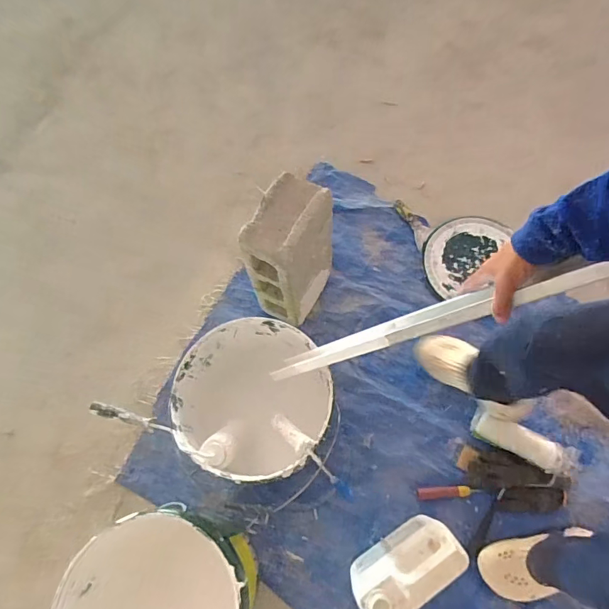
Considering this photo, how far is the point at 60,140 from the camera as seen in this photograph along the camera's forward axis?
145.8 centimetres

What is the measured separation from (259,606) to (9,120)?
5.252 feet

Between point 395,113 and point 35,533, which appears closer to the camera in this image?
point 35,533

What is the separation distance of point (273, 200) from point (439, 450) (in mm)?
698

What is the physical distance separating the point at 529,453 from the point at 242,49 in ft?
4.950

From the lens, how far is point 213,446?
31.00 inches

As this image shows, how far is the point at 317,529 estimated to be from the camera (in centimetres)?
98.8

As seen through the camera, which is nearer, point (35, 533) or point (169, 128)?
point (35, 533)

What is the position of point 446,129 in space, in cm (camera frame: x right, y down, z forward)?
(45.0, -55.2, 139.2)

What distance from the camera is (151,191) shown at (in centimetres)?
131.9

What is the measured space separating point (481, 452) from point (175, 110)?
1.343 meters

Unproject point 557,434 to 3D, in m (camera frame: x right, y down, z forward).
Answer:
(0.615, 0.316, 1.036)

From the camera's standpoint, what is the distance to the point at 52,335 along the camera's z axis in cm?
122.1

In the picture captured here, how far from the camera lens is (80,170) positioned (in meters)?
1.392

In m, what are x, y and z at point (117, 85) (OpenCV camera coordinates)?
(-0.561, -0.655, 1.358)

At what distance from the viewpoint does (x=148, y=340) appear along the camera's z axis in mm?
1195

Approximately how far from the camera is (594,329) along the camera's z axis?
52.3 cm

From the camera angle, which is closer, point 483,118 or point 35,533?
point 35,533

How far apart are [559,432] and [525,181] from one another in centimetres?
82.4

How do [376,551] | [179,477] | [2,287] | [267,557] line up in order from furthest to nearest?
[2,287] → [179,477] → [267,557] → [376,551]

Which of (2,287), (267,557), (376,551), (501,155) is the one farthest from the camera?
(501,155)

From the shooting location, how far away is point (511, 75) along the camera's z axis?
151.2 cm

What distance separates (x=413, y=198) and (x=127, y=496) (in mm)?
1125
